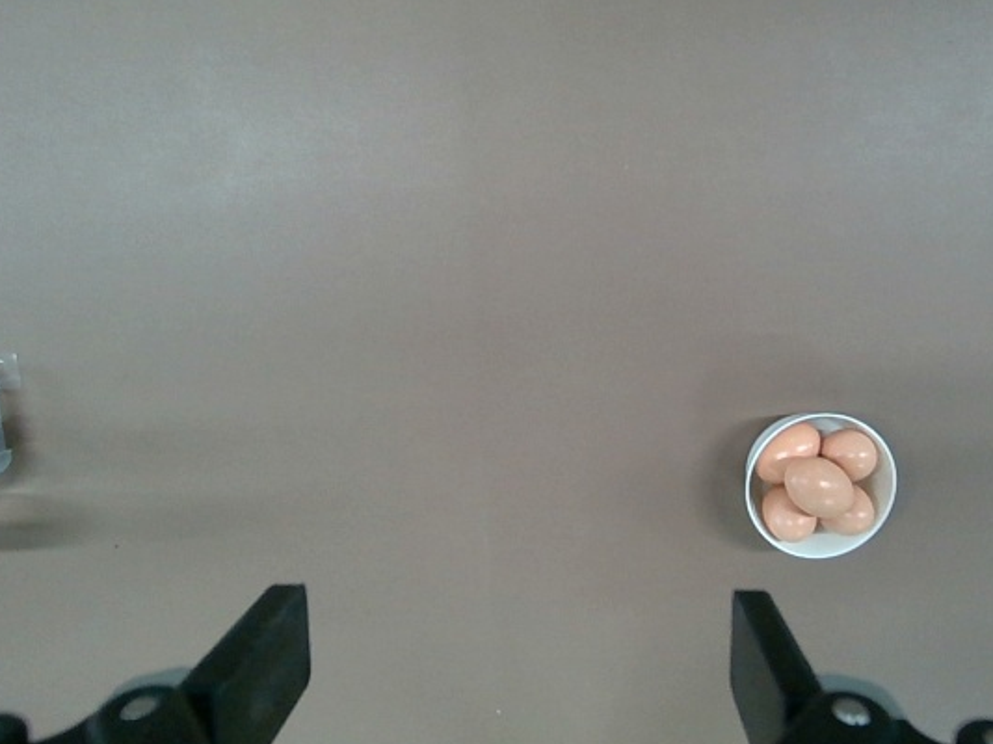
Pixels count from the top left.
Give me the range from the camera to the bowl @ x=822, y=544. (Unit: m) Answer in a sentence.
Judging by eye, the bowl @ x=822, y=544 is 0.569 metres from the camera.
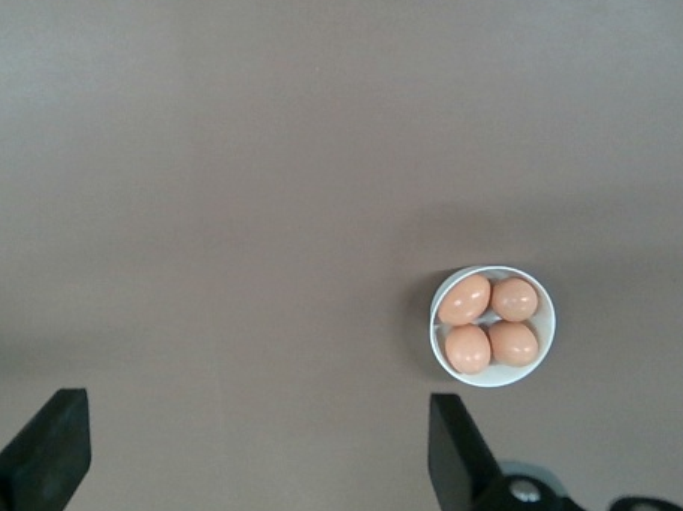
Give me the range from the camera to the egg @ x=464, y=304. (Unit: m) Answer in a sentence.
Judging by eye, the egg @ x=464, y=304 is 0.535 metres from the camera.
